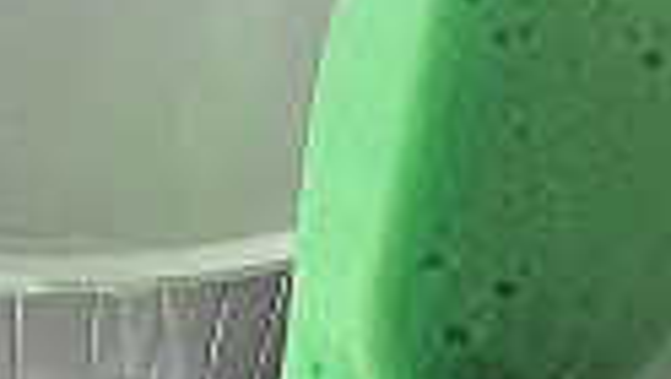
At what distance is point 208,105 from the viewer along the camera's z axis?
0.740ft

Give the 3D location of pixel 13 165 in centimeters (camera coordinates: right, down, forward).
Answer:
(-14.0, -1.1, 20.6)

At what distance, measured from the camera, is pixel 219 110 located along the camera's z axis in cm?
22.8

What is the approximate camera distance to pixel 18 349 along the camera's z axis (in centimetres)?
53.7

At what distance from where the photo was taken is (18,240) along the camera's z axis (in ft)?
0.68

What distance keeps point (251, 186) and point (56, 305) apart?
0.42 meters

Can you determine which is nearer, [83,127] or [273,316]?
[83,127]

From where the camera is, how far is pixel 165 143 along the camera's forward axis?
22.4cm

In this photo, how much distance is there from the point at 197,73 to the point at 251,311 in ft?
1.59

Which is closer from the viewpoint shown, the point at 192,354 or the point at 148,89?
the point at 148,89

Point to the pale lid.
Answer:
(100, 94)

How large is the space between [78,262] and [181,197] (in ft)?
0.17

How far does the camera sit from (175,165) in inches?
8.95

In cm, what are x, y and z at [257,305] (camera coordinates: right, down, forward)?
(-10.8, 16.0, 65.2)

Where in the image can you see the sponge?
[549, 175]

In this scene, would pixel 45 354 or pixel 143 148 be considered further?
pixel 45 354

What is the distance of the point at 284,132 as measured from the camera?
0.779 feet

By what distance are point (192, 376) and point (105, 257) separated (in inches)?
20.23

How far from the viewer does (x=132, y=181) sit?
22.2 cm
